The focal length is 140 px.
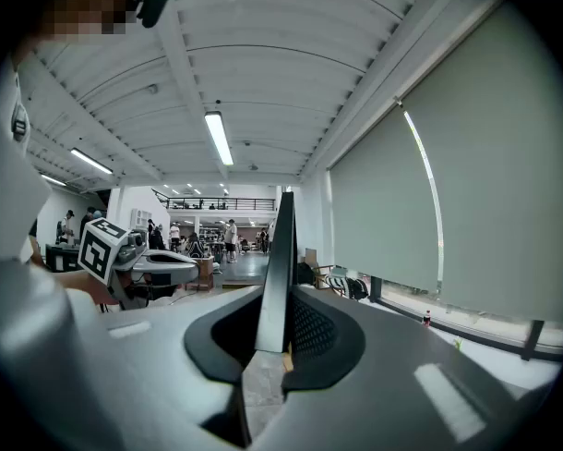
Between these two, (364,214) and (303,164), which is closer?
(364,214)

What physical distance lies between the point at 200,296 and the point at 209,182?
9.150 ft

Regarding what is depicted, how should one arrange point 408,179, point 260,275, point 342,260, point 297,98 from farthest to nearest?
point 260,275 → point 342,260 → point 297,98 → point 408,179

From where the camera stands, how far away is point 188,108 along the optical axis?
4.147 ft

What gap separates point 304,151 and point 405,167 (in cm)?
196.9

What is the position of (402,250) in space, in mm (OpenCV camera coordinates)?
(1191, 259, 1112)

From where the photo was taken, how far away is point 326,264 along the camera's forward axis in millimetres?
2468

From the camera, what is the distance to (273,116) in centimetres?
170.0

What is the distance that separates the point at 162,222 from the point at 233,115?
6.944 metres

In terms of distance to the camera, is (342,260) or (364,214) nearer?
(364,214)

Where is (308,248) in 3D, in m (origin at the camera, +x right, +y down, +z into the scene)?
(0.642, 0.536, 3.241)

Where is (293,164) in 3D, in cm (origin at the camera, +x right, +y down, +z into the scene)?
(27.2, -143.8, 309.2)

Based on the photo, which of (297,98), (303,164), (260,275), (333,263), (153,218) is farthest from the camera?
(153,218)

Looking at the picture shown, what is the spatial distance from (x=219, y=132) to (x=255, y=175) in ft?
6.509

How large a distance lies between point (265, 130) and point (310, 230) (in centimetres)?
220.9

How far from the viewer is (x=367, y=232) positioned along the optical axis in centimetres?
163.9

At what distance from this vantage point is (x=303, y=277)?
8.044 feet

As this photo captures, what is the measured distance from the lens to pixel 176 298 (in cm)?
227.1

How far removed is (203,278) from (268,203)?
10.837 ft

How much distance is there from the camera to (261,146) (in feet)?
7.896

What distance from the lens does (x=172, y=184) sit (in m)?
3.241

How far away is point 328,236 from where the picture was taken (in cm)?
251.4

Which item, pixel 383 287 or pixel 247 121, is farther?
pixel 247 121
